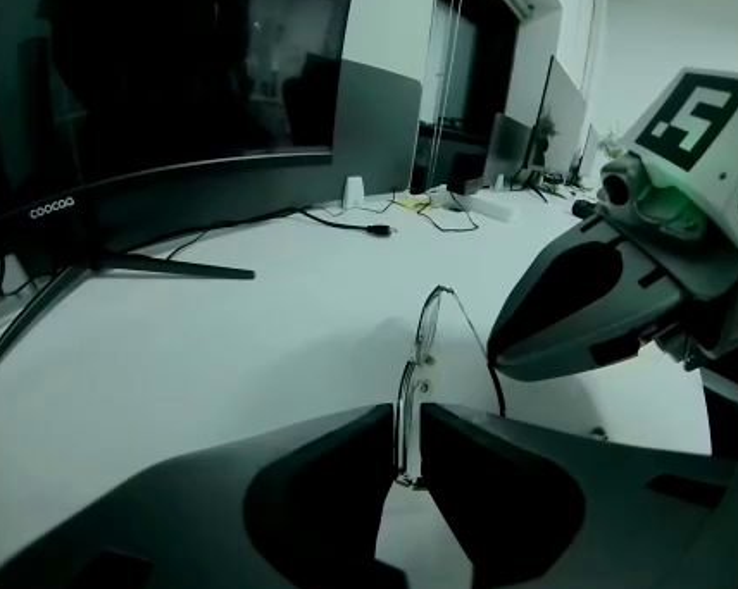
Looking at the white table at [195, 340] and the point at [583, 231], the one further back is the white table at [195, 340].
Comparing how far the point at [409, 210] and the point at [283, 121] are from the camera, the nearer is the point at [283, 121].
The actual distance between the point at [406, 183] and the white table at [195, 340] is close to 53 centimeters.
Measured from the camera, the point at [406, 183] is 57 centimeters away.
